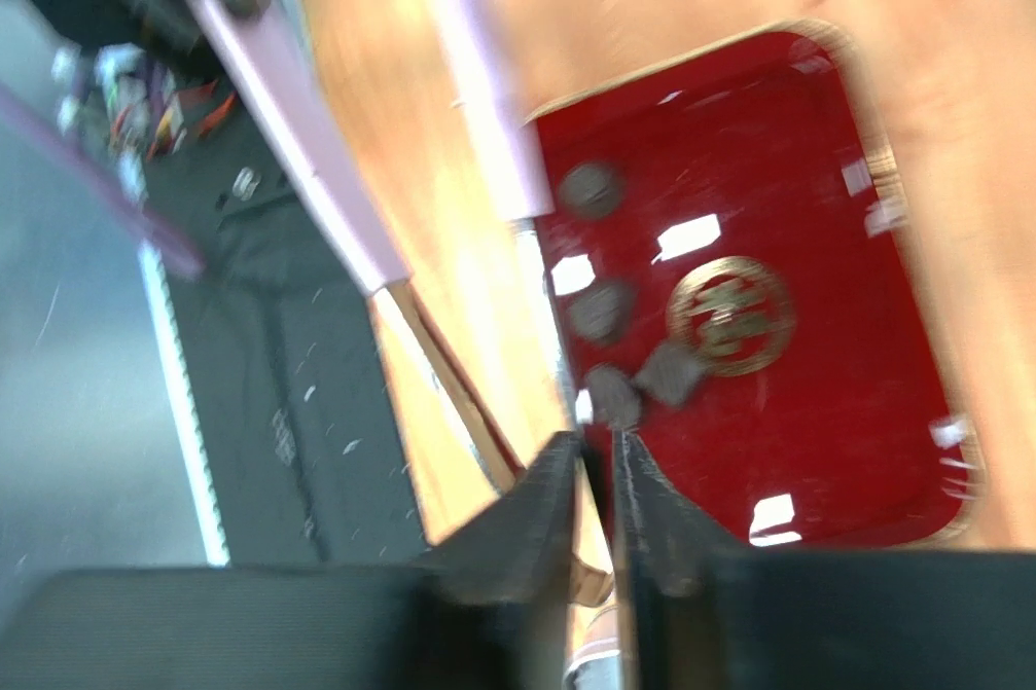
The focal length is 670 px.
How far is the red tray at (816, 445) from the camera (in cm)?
30.8
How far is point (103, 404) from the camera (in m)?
0.380
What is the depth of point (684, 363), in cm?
31.2
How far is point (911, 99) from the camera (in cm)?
30.3
